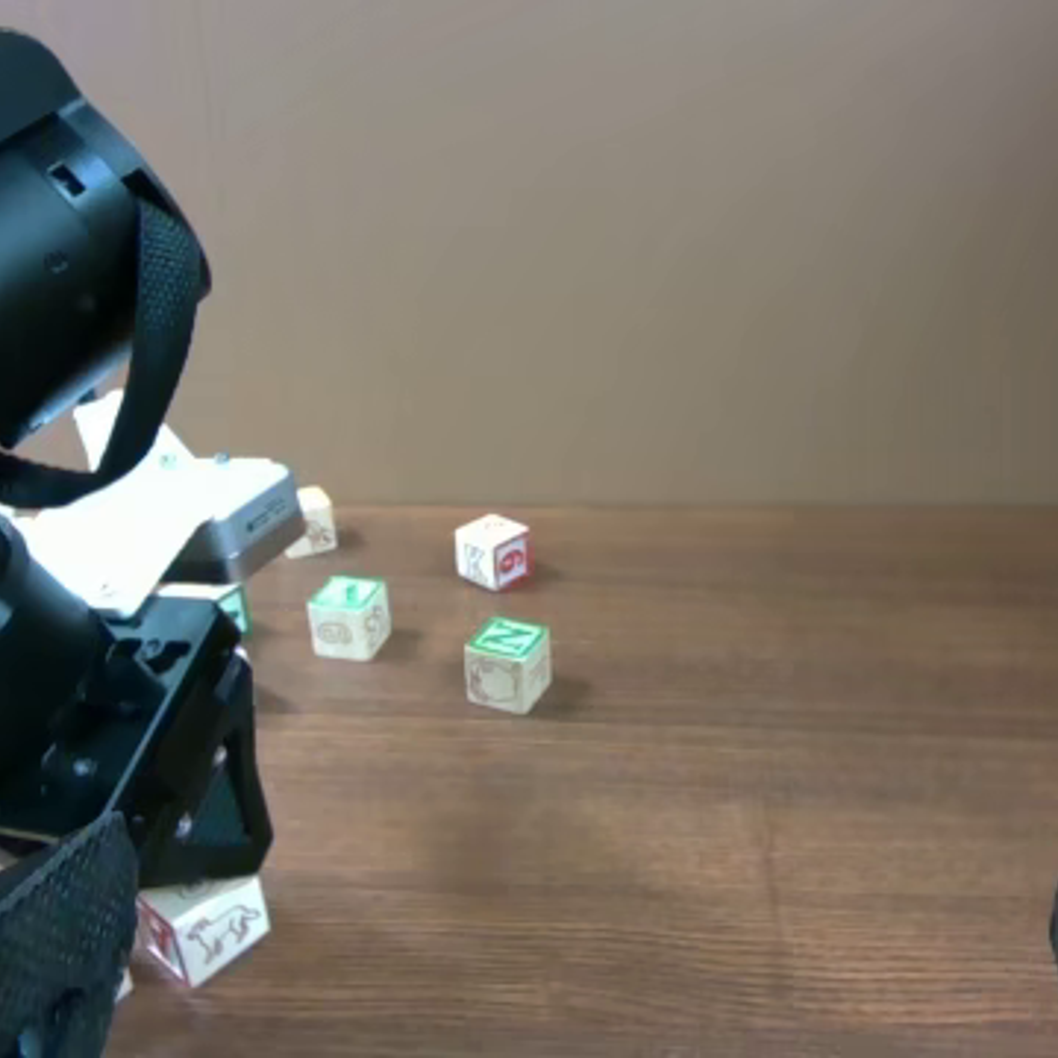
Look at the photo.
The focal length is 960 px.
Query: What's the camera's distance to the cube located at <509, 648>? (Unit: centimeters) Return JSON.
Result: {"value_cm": 42.4}
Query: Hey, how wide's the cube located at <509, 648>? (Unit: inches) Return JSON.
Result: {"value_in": 1.5}
